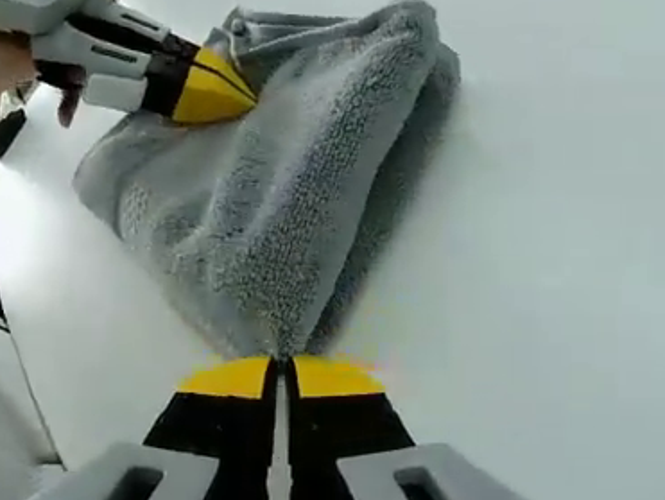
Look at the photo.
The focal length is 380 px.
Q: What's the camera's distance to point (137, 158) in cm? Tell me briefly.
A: It's about 18.7 centimeters away.
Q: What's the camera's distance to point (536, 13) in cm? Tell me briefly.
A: It's about 17.9 centimeters away.
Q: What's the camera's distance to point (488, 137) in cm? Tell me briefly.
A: It's about 16.5 centimeters away.
